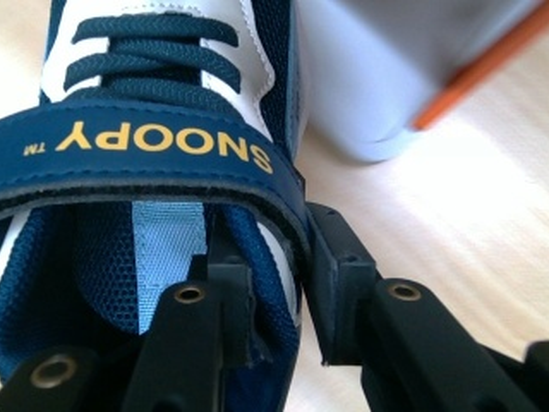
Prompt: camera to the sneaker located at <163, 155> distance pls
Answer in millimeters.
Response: 62 millimeters.

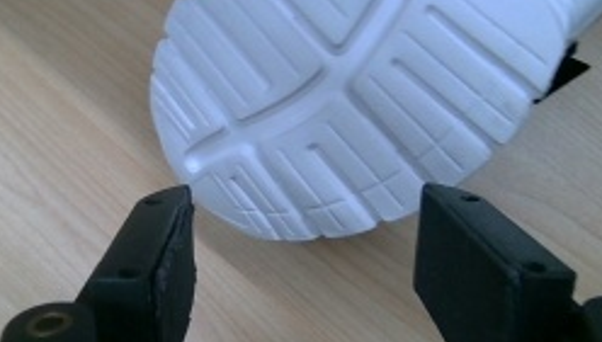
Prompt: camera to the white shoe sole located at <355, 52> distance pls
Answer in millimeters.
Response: 148 millimeters.

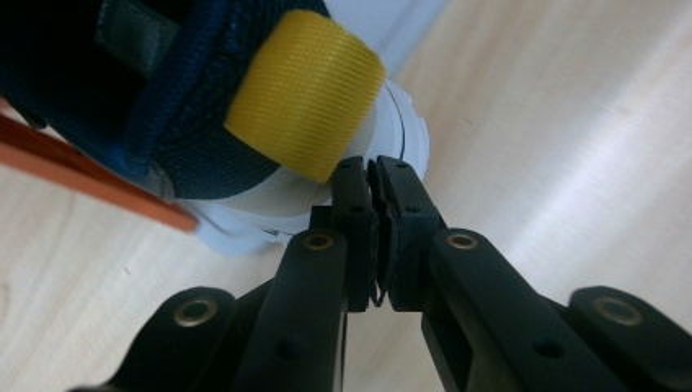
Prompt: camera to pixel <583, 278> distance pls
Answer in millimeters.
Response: 147 millimeters.

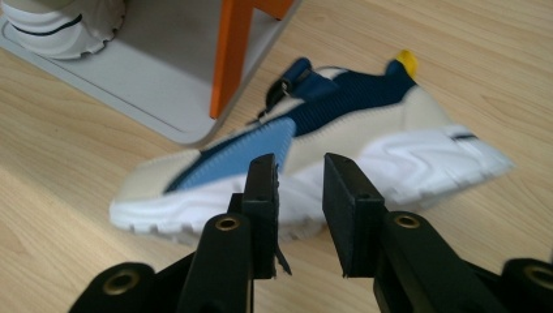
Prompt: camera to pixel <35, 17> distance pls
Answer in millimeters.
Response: 219 millimeters.

